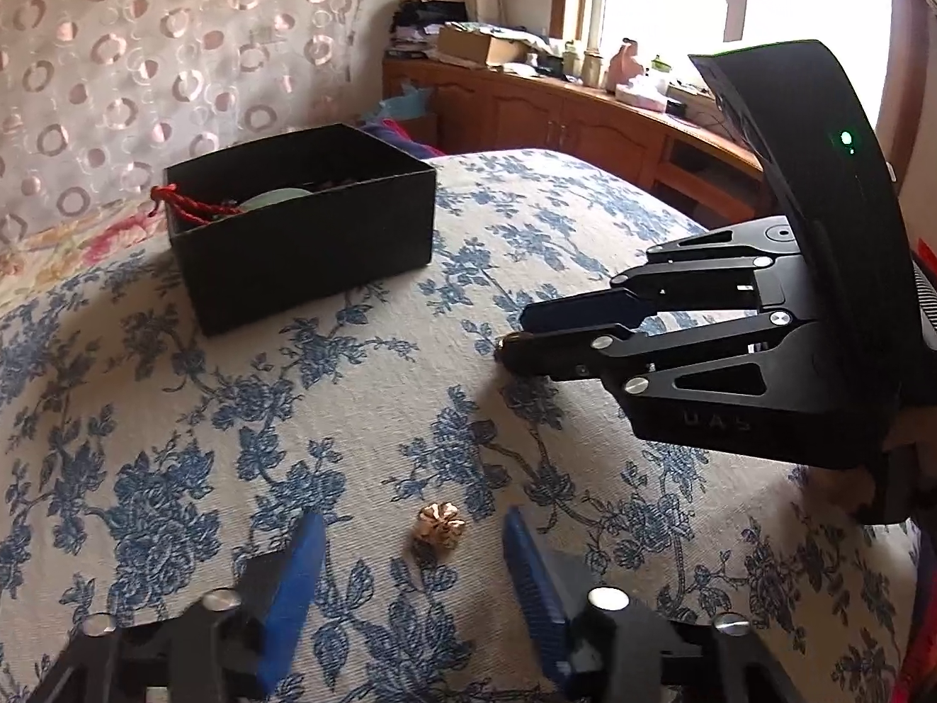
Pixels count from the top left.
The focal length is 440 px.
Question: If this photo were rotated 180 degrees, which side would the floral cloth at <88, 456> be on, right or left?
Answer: right

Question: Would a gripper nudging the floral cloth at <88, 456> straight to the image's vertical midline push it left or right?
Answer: right

